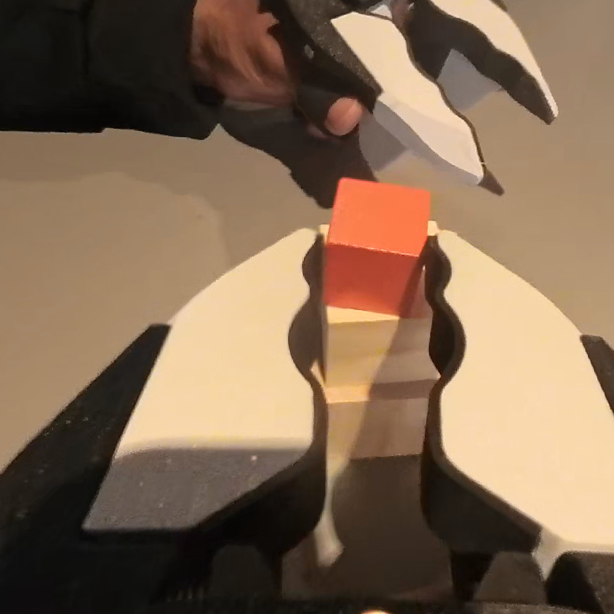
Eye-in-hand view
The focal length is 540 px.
farthest of the red cube near (375, 254) and the spot at (558, 389): the red cube near (375, 254)
lens-to-spot at (117, 65) distance: 11.9 inches
the spot at (467, 174) z distance from camera: 8.7 inches
